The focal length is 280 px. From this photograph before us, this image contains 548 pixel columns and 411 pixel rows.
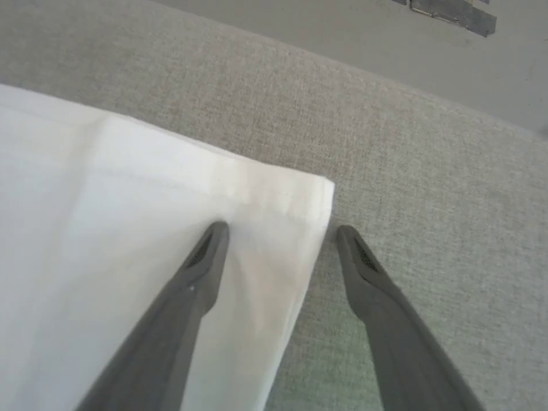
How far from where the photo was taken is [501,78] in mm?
503

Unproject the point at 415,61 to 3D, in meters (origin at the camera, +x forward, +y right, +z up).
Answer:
(0.490, 0.248, 0.253)

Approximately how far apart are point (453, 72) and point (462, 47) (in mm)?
54

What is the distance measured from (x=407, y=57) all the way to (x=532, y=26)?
0.908 ft

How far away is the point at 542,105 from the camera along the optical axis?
50.8 centimetres

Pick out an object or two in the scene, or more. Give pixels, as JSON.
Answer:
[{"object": "garment", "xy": [75, 228]}]

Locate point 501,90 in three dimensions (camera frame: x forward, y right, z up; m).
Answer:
(0.502, 0.414, 0.210)

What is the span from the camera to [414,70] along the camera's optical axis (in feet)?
1.60

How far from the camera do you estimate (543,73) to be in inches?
20.15

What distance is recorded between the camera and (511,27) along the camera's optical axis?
0.51 meters

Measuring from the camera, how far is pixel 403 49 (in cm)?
48.8

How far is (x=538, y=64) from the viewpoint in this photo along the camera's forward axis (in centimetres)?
51.2

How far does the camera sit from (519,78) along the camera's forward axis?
507mm

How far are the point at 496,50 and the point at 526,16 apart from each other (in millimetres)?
108

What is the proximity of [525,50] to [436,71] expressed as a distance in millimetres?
196
